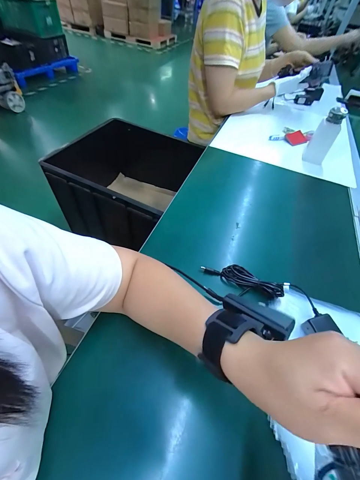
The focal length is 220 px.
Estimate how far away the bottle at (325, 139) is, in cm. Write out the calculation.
Edge pixels: (341, 106), (309, 163)
Real size: about 18.2 cm
Size in pixels = sqrt((341 - 309)^2 + (163 - 106)^2) = 65 px
Distance = focal length * real size / size in pixels = 220 * 18.2 / 65 = 61.6 cm
